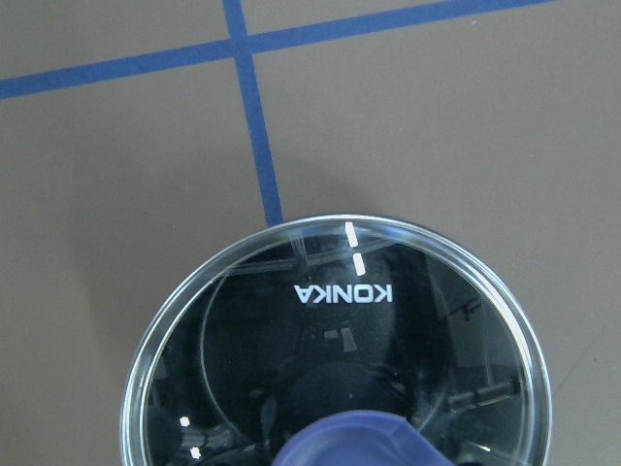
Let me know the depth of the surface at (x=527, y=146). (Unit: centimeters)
26.7 cm.
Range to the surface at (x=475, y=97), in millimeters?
262 mm.
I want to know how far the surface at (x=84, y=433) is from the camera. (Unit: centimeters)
26.8 cm.
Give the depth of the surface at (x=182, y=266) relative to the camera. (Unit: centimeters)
26.2 cm.
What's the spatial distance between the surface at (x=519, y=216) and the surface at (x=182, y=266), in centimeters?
20.2 cm.
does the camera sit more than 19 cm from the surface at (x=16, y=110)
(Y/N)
Y.
